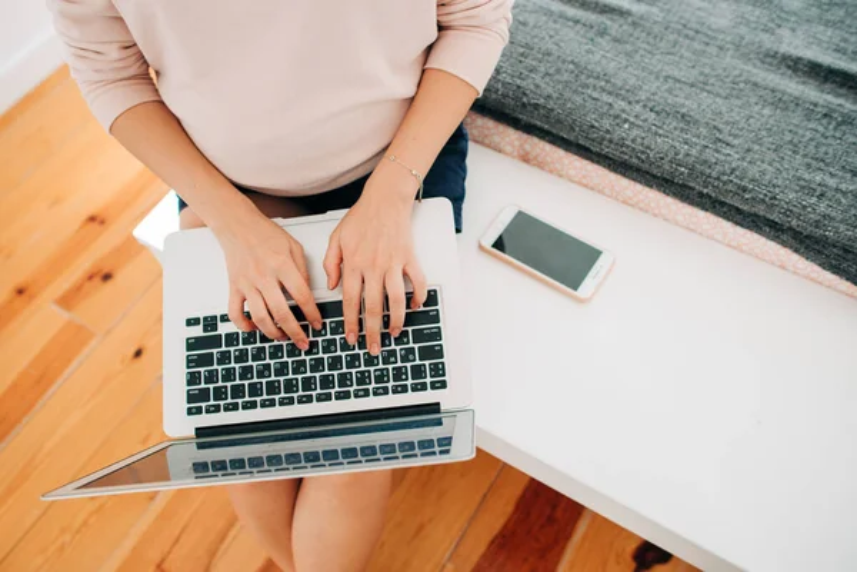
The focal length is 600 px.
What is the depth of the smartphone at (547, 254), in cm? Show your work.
Edges: (489, 224), (603, 281)
True size across the line of sight ≈ 17.8 cm
Size in pixels = √((603 - 489)² + (281 - 224)²) = 127 px
Depth = focal length · true size / size in pixels = 600 · 17.8 / 127 = 84.1 cm
